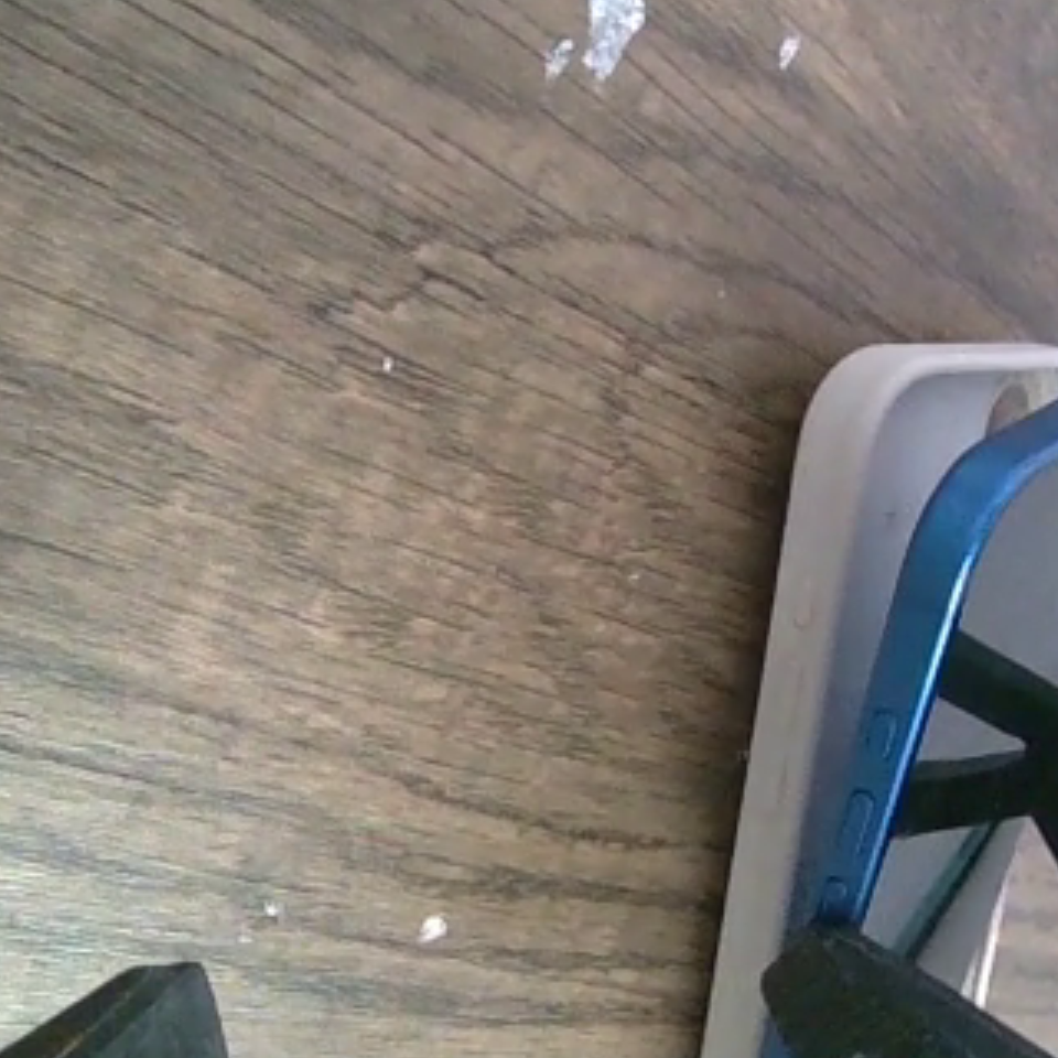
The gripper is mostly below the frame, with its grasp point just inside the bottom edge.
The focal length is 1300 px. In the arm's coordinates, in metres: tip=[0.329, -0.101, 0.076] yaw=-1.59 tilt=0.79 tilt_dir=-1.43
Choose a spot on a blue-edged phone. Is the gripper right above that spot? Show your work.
Blue-edged phone: at (1019, 543)
Where the gripper would land: (245, 745)
Offset right in the picture ≈ 0.077 m
Offset up in the picture ≈ 0.015 m
Picture right, in the arm's axes = (cos(yaw), sin(yaw)) = (cos(-1.59), sin(-1.59)) = (-0.019, -1.000)
Picture up, in the arm's axes = (-sin(yaw), cos(yaw)) = (1.000, -0.019)
Move = offset right × picture right + offset up × picture up = 0.077 × (-0.019, -1.000) + 0.015 × (1.000, -0.019) = (0.014, -0.077) m
New position = tip + move = (0.329, -0.101) + (0.014, -0.077) = (0.343, -0.178) m
Length of the move = √(0.014² + (-0.077)²) = 0.078 m
Lined up (within 0.02 m)? 0.078 ≥ 0.02, so no
